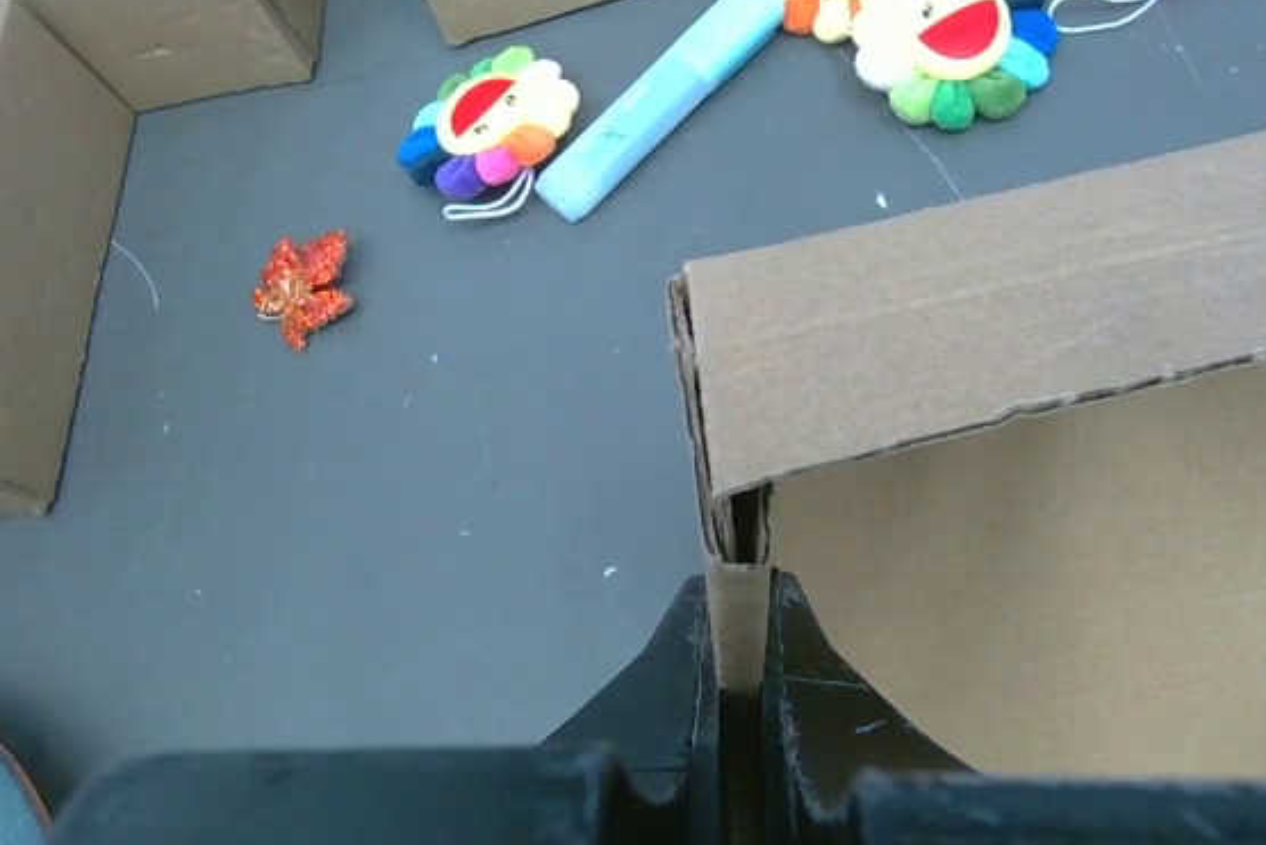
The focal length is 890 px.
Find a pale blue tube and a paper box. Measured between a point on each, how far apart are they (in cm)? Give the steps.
Pale blue tube: at (720, 42), depth ≈ 33.0 cm
Paper box: at (1089, 447), depth ≈ 16.6 cm
Gap across the image ≈ 17.3 cm
Depth gap = 33.0 − 16.6 = 16.4 cm
Straight-line distance = √(gap across the image² + depth gap²) = √(17.3² + 16.4²) = 23.8 cm
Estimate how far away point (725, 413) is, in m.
0.095
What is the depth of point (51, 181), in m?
0.335
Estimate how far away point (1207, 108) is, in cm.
30.7
